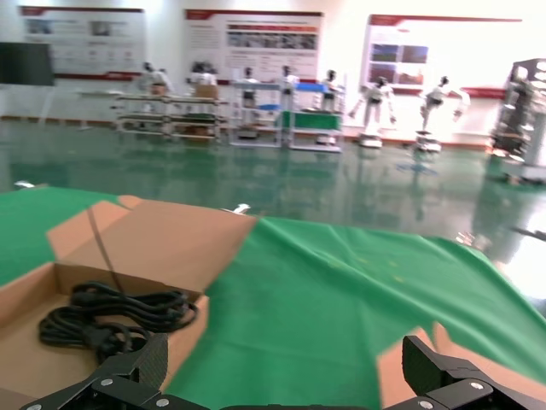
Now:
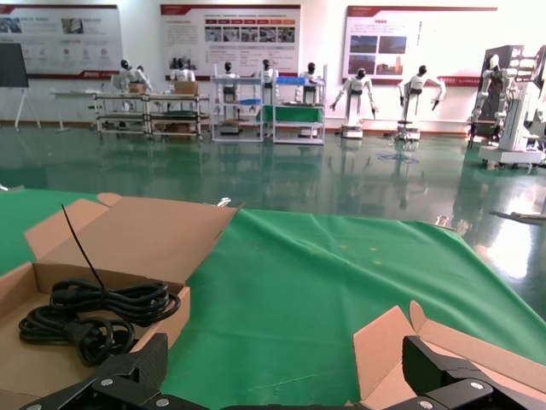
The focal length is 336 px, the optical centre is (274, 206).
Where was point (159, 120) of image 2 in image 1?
[178, 122]
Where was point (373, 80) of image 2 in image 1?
[393, 89]
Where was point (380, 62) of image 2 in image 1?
[401, 72]
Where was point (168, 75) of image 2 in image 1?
[189, 78]
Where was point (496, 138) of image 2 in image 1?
[518, 152]
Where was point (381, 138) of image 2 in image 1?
[399, 148]
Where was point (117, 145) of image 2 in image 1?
[136, 145]
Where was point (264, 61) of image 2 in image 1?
[284, 67]
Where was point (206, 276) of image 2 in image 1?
[225, 285]
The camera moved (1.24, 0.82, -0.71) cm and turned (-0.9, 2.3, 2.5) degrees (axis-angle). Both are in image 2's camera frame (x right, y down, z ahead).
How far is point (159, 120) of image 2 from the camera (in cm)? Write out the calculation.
Same point in image 1: (178, 122)
Lens distortion: small
Corrected for the turn = (178, 122) rotated by (0.9, -2.3, -2.5) degrees = (159, 120)
Shift in x = 159 − 159 = 0 px, too small to triangulate
Depth by eye ≈ 497.9 cm
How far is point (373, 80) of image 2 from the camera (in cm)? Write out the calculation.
Same point in image 1: (393, 89)
Lens distortion: small
Corrected for the turn = (393, 89) rotated by (0.9, -2.3, -2.5) degrees = (373, 80)
Shift in x = 373 − 373 = 0 px, too small to triangulate
Depth by eye ≈ 490.4 cm
